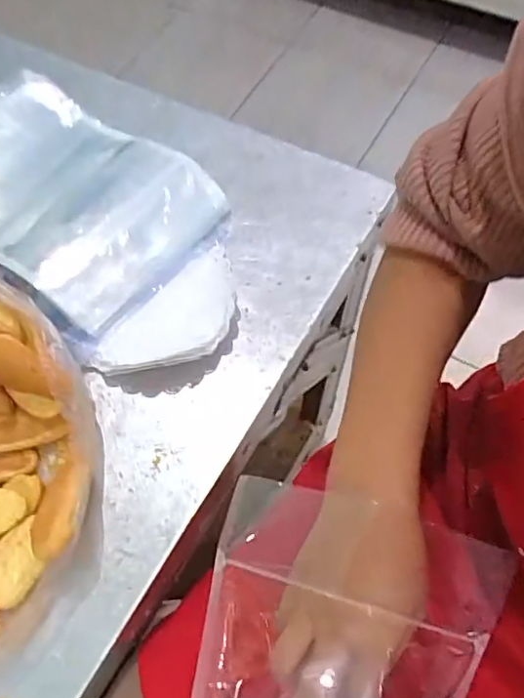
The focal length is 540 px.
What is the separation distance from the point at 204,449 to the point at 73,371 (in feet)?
0.42

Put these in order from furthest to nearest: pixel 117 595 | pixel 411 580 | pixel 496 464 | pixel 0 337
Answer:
pixel 0 337, pixel 117 595, pixel 496 464, pixel 411 580

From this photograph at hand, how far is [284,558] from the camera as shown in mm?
353

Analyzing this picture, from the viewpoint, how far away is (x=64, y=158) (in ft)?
1.98

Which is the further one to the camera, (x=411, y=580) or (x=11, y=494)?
(x=11, y=494)

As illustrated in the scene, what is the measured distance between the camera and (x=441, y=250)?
35.4 centimetres

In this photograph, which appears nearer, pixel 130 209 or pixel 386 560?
pixel 386 560

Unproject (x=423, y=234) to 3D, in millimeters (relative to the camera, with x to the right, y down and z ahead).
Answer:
(100, -68, 360)

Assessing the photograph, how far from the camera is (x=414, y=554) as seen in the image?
30.7cm

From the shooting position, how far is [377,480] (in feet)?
1.07

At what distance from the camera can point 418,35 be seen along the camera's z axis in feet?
5.84

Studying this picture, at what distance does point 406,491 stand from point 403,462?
18 mm

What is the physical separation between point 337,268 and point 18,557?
1.256 ft

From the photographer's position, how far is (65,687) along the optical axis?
14.03 inches

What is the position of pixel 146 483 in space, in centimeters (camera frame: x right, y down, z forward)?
(-9.7, 11.4, 44.0)

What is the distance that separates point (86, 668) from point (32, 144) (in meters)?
0.51

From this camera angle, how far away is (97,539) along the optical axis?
0.41 m

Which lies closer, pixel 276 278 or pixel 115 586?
pixel 115 586

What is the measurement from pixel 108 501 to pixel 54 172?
35.6cm

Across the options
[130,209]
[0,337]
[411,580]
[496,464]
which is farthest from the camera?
[130,209]

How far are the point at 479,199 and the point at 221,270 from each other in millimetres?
270

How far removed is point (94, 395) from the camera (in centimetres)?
48.5

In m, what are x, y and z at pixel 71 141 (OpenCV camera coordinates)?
(-0.205, -0.217, 0.615)
